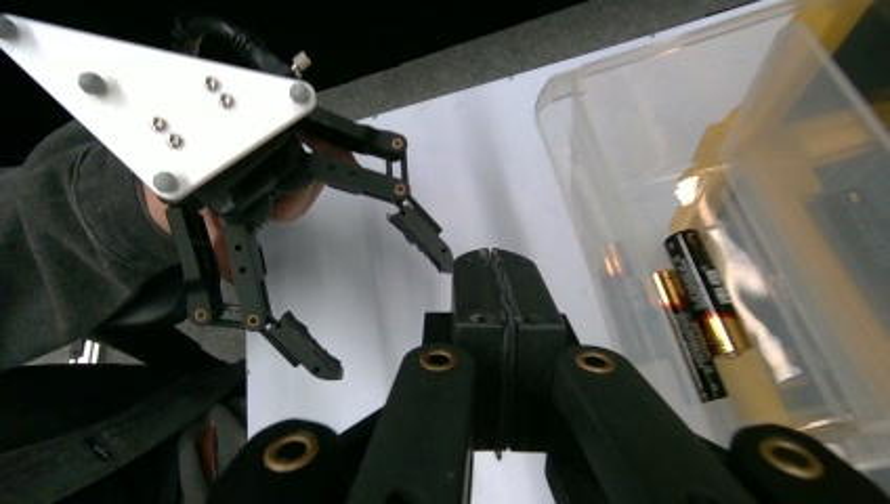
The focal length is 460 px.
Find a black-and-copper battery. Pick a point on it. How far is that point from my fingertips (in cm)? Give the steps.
Where the fingertips would meet: pixel (480, 287), depth ≈ 11.2 cm
Black-and-copper battery: pixel (712, 307), depth ≈ 16.6 cm
Forward = object depth − fingertip depth = 16.6 − 11.2 = 5.4 cm
Right of the fingertips ≈ 8.9 cm
Down from the fingertips ≈ 1.2 cm
Distance = √(forward² + right² + down²) = √(5.4² + 8.9² + 1.2²) = 10.5 cm
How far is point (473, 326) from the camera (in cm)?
8.2
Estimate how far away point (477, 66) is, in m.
1.19
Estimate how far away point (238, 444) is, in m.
0.40
